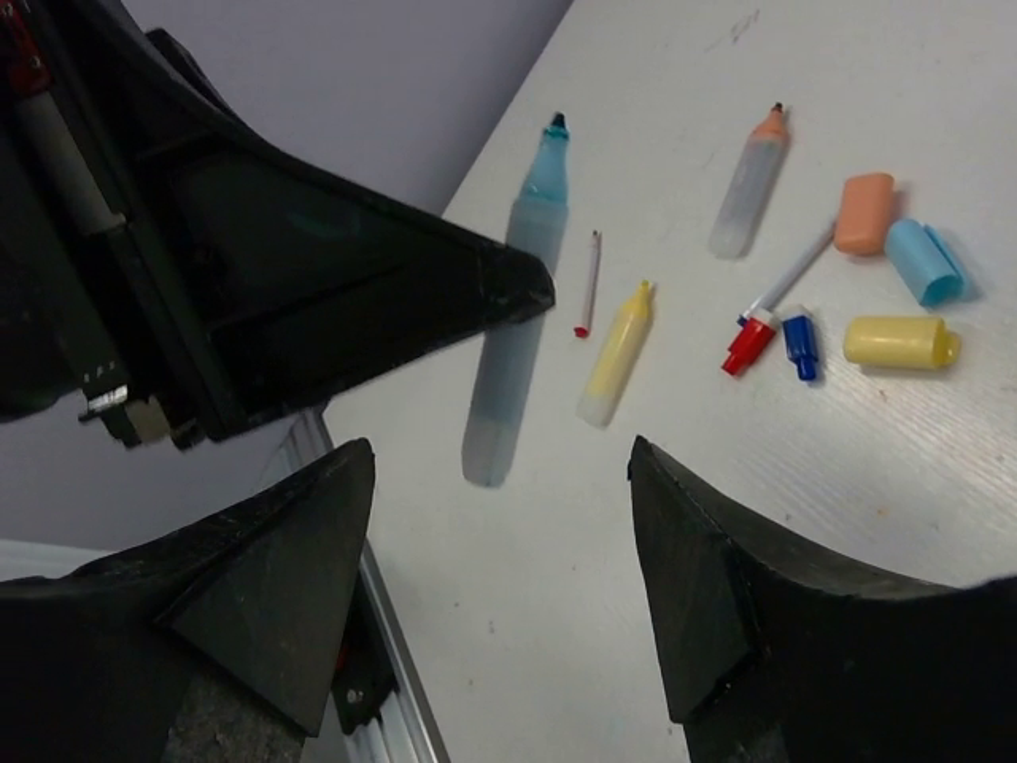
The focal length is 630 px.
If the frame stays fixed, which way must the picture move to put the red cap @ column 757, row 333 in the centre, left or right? left
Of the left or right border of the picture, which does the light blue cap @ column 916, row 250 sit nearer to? right
